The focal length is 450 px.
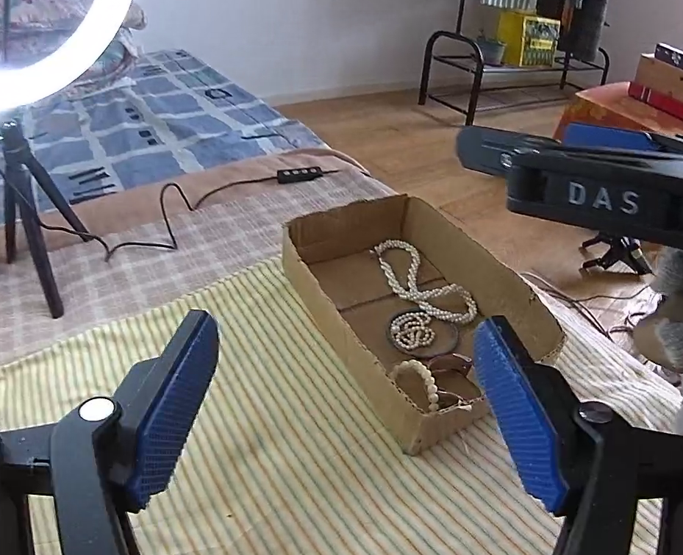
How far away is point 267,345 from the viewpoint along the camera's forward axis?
1.358 ft

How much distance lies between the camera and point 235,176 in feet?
2.154

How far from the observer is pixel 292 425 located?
1.148 ft

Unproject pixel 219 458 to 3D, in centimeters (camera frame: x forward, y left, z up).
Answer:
(31.9, 9.1, -14.1)

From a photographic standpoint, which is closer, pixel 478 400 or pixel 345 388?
pixel 478 400

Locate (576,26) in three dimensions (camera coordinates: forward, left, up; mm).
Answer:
(1966, -1311, 1329)

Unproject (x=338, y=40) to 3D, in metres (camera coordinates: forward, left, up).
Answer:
(1.828, 0.014, 1.050)

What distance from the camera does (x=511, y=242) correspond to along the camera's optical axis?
1175 mm

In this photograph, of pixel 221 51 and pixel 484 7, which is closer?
pixel 221 51

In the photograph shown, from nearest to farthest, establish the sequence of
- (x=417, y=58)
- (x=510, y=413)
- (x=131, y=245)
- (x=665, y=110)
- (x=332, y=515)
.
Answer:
1. (x=510, y=413)
2. (x=332, y=515)
3. (x=131, y=245)
4. (x=665, y=110)
5. (x=417, y=58)

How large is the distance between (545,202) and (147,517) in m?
0.316

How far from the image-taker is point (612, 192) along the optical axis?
105mm

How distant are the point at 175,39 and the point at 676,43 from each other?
307.4 cm

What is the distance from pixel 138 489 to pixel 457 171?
1.536 meters

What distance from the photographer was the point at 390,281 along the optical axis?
0.479 meters

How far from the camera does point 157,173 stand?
681mm

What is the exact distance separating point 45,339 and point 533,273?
1.036 metres

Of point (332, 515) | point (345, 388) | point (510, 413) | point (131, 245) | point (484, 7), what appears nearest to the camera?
point (510, 413)

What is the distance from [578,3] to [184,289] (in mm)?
2254

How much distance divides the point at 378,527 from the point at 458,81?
237.3 centimetres

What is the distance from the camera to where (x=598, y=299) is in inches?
39.36

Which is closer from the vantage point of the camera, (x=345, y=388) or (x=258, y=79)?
(x=345, y=388)

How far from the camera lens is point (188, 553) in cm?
25.7
